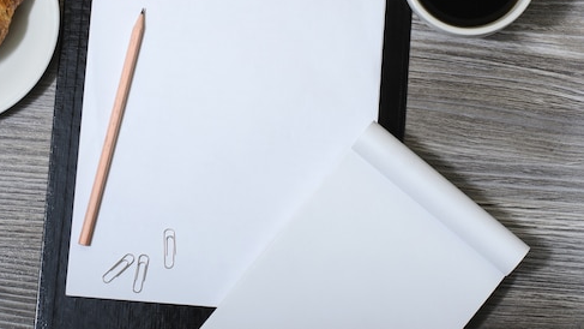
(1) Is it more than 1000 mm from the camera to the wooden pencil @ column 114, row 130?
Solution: No
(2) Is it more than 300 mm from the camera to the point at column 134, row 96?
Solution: Yes
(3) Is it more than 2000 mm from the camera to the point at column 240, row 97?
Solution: No
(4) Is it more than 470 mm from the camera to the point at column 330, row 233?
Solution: Yes
